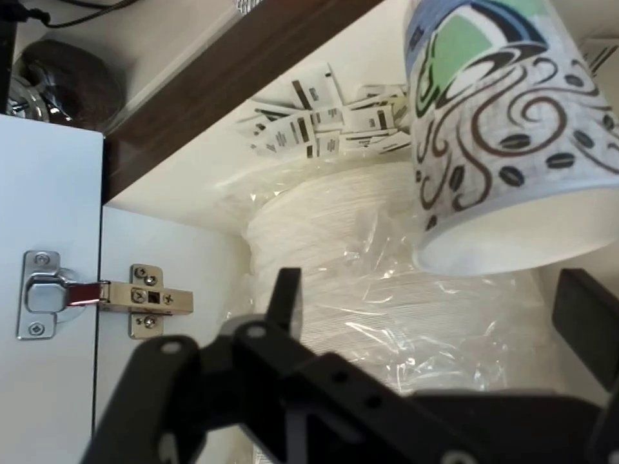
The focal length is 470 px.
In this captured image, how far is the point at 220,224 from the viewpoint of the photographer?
0.409 metres

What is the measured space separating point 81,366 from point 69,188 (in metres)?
0.123

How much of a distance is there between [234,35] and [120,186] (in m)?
0.140

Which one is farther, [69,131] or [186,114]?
[69,131]

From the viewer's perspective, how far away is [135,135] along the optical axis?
0.347 metres

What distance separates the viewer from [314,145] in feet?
1.005

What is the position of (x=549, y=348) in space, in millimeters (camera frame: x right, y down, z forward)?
(153, 75, 294)

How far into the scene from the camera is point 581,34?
239 mm

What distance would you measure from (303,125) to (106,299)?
174 millimetres

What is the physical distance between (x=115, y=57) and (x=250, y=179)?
93.0 centimetres

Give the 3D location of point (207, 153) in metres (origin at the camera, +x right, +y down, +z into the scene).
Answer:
(-0.064, -0.050, 0.307)

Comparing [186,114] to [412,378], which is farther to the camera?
[186,114]

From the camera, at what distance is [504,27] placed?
16.6cm

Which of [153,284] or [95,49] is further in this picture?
[95,49]

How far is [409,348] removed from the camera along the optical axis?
0.867ft

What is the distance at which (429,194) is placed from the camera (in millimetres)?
166

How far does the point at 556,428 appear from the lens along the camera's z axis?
83 millimetres

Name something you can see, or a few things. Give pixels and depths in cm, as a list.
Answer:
- hinge (161, 299): 35.3 cm
- patterned cup (509, 122): 14.8 cm
